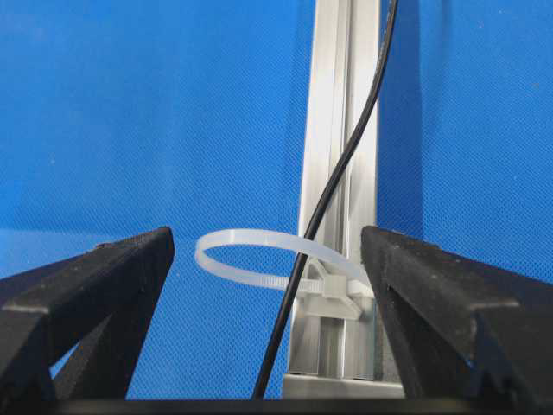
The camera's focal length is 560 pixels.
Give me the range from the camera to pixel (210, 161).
Depth: 25.8 centimeters.

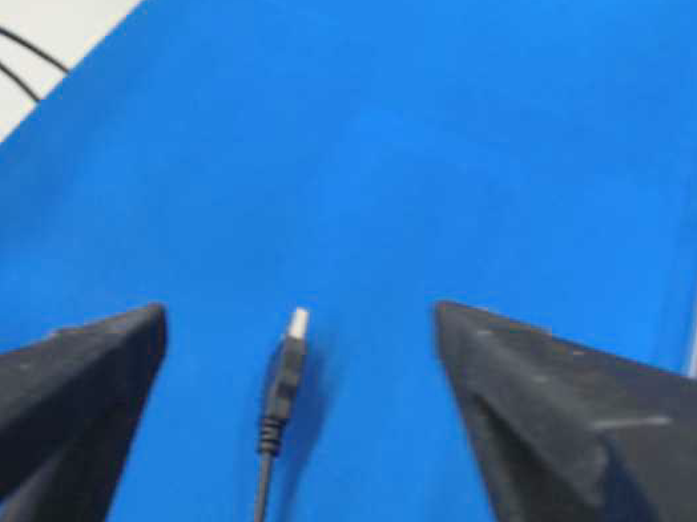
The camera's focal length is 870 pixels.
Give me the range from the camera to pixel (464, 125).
Depth: 35.7 centimeters.

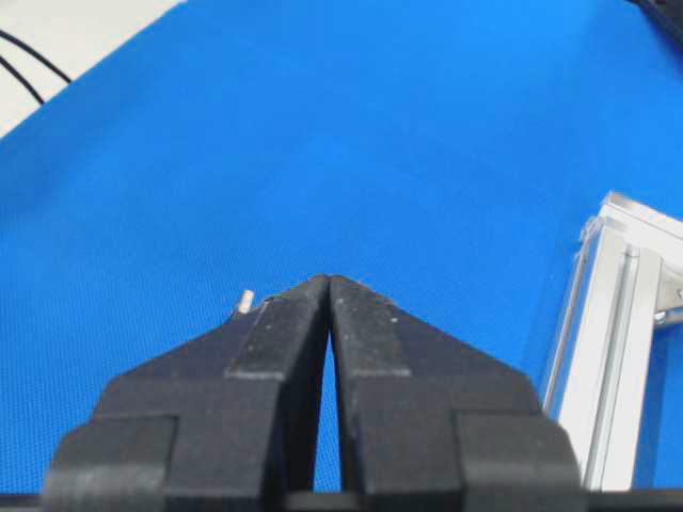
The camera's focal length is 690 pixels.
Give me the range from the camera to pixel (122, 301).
Depth: 27.1 centimeters.

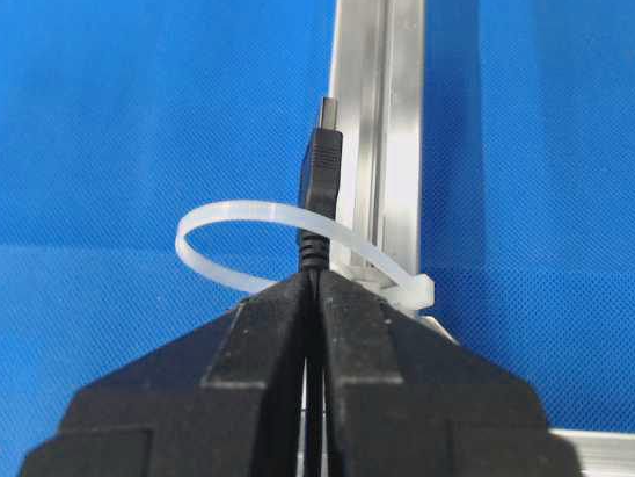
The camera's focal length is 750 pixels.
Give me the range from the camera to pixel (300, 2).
Depth: 29.3 centimeters.

